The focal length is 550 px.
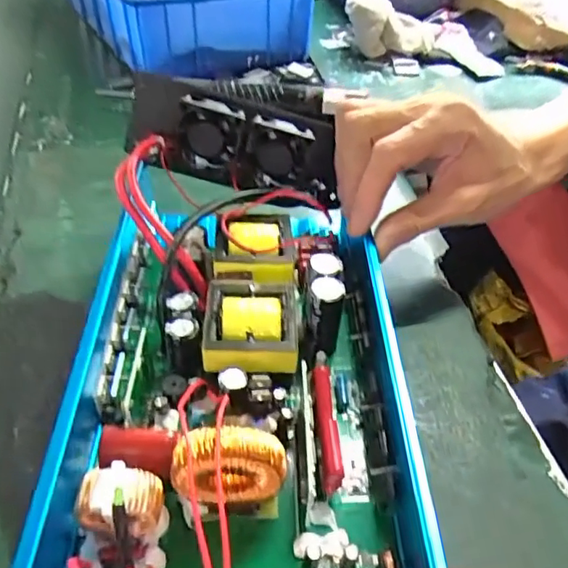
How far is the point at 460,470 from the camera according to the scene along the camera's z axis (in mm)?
261

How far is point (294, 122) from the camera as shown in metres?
0.342

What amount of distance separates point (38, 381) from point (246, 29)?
1.351 ft

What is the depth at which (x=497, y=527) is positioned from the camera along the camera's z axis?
241 mm

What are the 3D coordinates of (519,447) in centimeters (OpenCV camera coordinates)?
(11.9, 8.3, 27.1)

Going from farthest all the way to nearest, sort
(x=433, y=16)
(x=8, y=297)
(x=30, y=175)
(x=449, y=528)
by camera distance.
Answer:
1. (x=433, y=16)
2. (x=30, y=175)
3. (x=8, y=297)
4. (x=449, y=528)

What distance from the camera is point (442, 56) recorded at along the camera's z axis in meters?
0.605

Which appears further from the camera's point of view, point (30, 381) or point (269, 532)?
point (30, 381)

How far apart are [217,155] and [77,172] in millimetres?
145

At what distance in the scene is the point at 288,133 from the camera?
0.331 m

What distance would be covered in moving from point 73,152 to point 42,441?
0.852 ft

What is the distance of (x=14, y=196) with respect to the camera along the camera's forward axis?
0.403 meters

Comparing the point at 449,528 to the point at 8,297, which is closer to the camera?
the point at 449,528

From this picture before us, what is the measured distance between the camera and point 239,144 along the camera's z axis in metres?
0.333

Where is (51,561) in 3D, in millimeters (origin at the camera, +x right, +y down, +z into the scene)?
(-87, 104, 207)

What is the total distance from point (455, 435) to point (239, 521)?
12.1cm

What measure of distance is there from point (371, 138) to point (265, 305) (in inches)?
4.31

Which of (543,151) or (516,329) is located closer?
(543,151)

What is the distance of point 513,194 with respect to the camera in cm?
32.1

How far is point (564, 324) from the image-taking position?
1.028 meters

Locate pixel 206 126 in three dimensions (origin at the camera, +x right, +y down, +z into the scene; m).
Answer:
(-0.045, -0.091, 0.326)

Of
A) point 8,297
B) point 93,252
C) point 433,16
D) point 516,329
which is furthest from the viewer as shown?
point 516,329

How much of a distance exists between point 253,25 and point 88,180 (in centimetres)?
24.8
